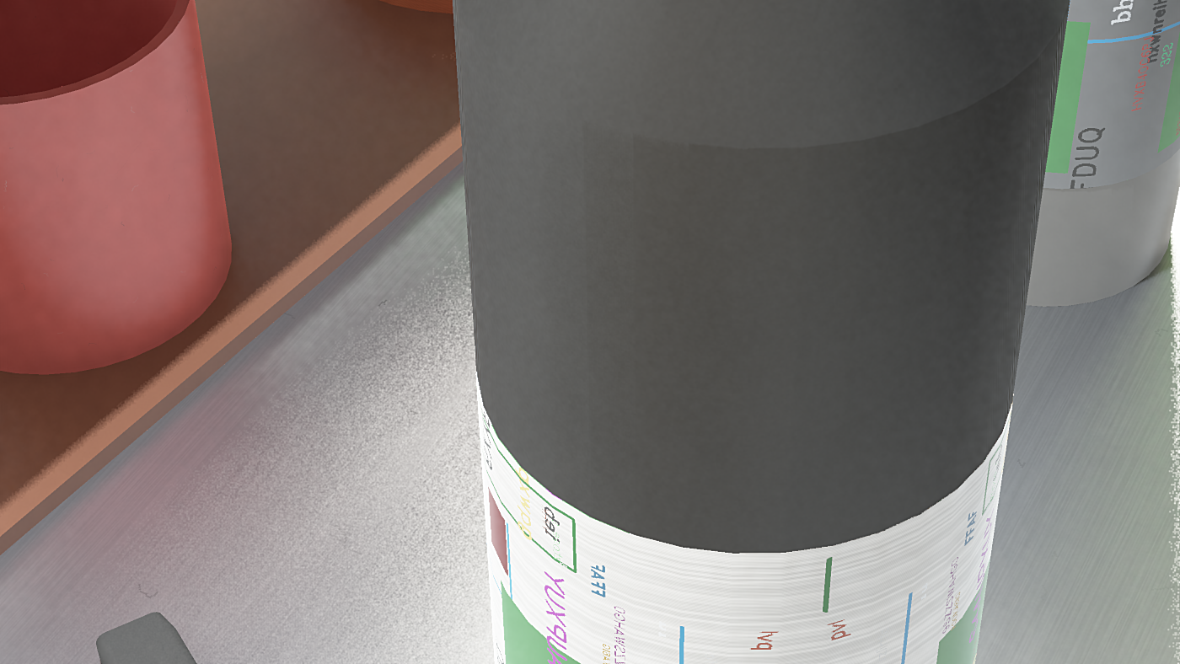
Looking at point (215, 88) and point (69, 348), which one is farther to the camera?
point (215, 88)

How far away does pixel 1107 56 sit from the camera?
57.8 centimetres

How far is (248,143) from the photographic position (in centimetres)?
68.1

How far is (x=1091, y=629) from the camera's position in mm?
549

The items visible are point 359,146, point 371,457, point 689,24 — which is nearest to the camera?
point 689,24

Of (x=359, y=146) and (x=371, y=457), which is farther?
(x=359, y=146)

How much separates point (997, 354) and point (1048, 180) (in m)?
0.256

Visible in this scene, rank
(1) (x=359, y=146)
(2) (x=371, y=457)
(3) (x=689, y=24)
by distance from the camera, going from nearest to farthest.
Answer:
(3) (x=689, y=24)
(2) (x=371, y=457)
(1) (x=359, y=146)

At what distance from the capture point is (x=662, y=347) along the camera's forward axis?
334 mm

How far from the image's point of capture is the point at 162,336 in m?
0.617

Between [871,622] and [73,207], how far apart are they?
0.274 m

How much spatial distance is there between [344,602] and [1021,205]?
26.2 cm

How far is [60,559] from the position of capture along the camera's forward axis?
0.570m

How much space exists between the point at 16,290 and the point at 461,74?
280mm

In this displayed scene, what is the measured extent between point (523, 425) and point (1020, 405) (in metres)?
0.267

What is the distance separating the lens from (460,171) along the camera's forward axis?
0.678m

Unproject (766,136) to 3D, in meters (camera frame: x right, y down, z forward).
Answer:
(0.023, -0.025, 0.307)

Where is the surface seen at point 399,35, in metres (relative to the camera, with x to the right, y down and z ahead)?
(-0.058, -0.089, 0.719)

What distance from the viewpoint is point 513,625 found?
0.406 meters

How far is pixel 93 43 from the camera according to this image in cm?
64.2

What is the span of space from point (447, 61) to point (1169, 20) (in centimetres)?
22.5

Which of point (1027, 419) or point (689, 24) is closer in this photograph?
point (689, 24)

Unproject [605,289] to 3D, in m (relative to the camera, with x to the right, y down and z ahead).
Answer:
(0.002, -0.006, 0.332)
